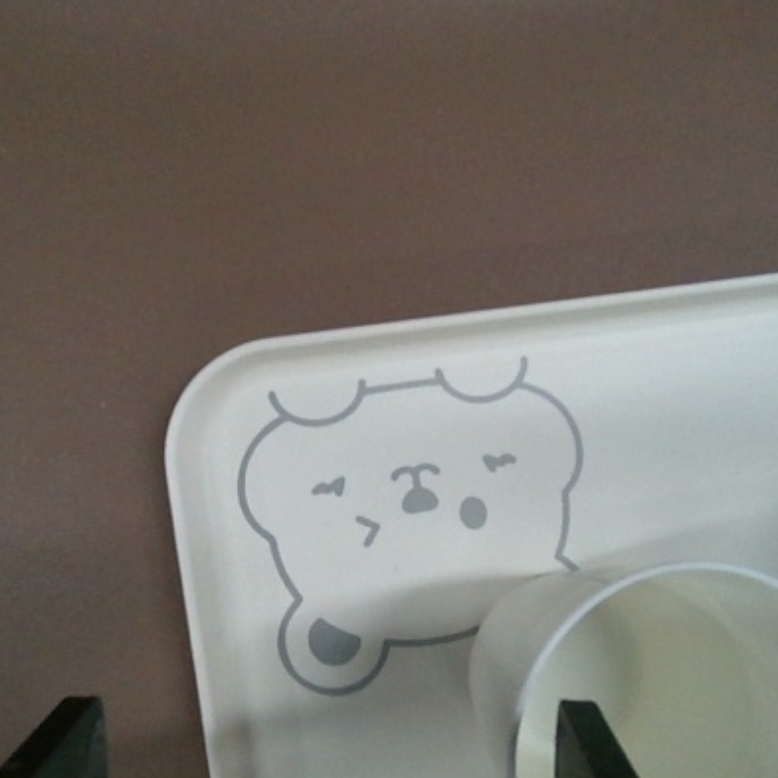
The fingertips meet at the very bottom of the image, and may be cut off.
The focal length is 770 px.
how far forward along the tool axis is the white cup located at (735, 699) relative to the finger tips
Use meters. 0.035 m ahead.
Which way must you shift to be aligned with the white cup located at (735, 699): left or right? Right, judging by the image.
